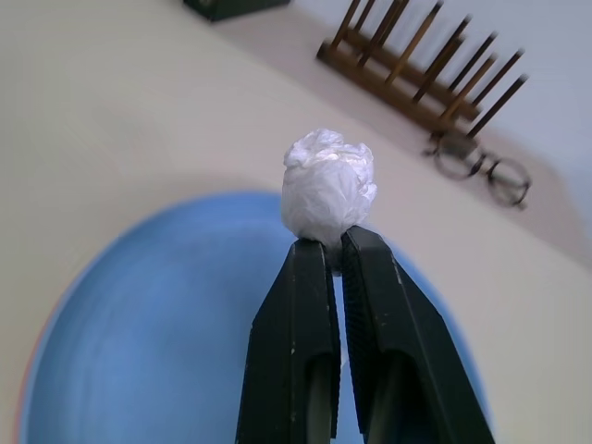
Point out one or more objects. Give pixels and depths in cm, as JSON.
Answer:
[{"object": "crumpled white paper wad", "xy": [328, 186], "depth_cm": 9.0}]

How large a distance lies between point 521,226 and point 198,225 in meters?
0.35

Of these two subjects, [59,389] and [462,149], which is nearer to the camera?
[59,389]

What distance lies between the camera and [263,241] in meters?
0.22

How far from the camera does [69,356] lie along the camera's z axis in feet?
0.45

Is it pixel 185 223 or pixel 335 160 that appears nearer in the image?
pixel 335 160

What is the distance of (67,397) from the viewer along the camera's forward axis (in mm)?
128

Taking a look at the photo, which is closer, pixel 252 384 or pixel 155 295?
pixel 252 384

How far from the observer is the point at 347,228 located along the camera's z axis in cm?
9.2

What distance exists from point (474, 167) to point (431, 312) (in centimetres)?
40.9

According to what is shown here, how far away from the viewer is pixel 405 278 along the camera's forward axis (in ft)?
0.23

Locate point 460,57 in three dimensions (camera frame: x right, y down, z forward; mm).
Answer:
(220, -214, 475)

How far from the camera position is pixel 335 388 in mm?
64

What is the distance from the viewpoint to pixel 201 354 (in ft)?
0.54

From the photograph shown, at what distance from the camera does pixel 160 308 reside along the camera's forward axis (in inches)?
6.61

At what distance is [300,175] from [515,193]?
16.84 inches

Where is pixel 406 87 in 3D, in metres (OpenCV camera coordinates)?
(0.148, -0.173, 0.470)

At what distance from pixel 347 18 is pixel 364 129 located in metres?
0.19
